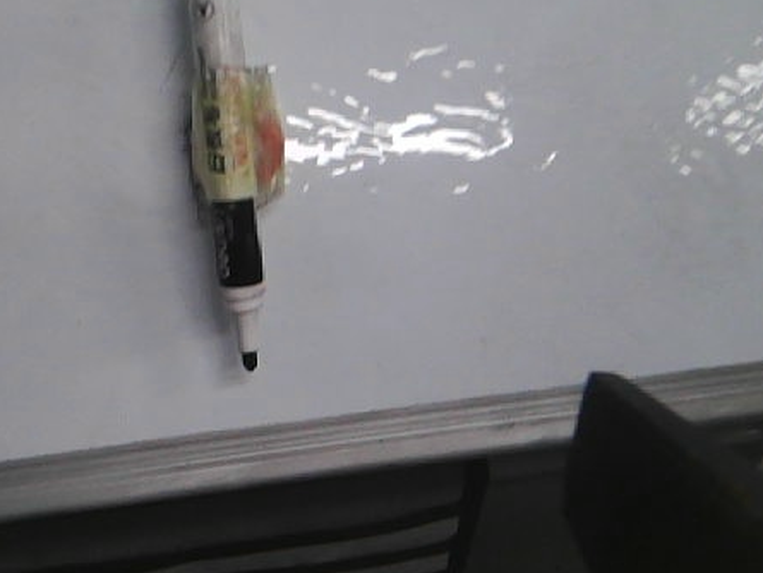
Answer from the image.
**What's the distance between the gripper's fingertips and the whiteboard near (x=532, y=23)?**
20.7 centimeters

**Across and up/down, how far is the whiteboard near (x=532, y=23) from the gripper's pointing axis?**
right by 9.1 centimeters; up by 2.3 centimeters

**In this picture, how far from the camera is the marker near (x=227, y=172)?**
25.1 centimeters

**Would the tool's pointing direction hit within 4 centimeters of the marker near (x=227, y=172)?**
yes

